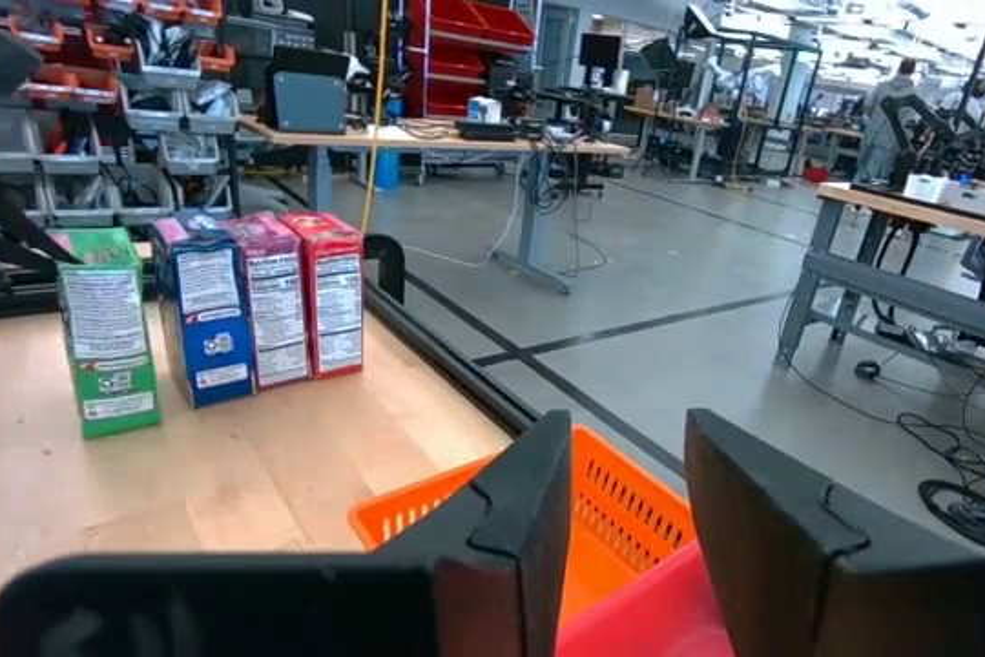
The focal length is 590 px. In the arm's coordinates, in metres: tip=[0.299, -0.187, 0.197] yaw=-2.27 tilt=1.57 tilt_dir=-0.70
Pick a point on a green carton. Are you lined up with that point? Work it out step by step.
Green carton: at (101, 283)
Spot straight below the gripper: below the image
Error right in the image: about -0.282 m
Error up in the image: about 0.238 m
Image right, in the arm's axes = (cos(yaw), sin(yaw)) = (cos(-2.27), sin(-2.27)) = (-0.644, -0.765)
Image up, in the arm's axes = (-sin(yaw), cos(yaw)) = (0.765, -0.644)
Move = error right * image right + error up * image up = -0.282 * (-0.644, -0.765) + 0.238 * (0.765, -0.644) = (0.364, 0.062) m
New position = tip + move = (0.299, -0.187) + (0.364, 0.062) = (0.663, -0.125) m
Length of the move = sqrt(0.364^2 + 0.062^2) = 0.369 m
Lined up (within 0.02 m)? 0.369 >= 0.02, so no
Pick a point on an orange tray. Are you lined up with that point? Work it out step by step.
Orange tray: at (632, 526)
Spot straight below the gripper: below the image
Error right in the image: about 0.048 m
Error up in the image: about 0.185 m
Image right, in the arm's axes = (cos(yaw), sin(yaw)) = (cos(-2.27), sin(-2.27)) = (-0.644, -0.765)
Image up, in the arm's axes = (-sin(yaw), cos(yaw)) = (0.765, -0.644)
Move = error right * image right + error up * image up = 0.048 * (-0.644, -0.765) + 0.185 * (0.765, -0.644) = (0.111, -0.156) m
New position = tip + move = (0.299, -0.187) + (0.111, -0.156) = (0.410, -0.343) m
Length of the move = sqrt(0.111^2 + (-0.156)^2) = 0.191 m
Lined up (within 0.02 m)? 0.191 >= 0.02, so no
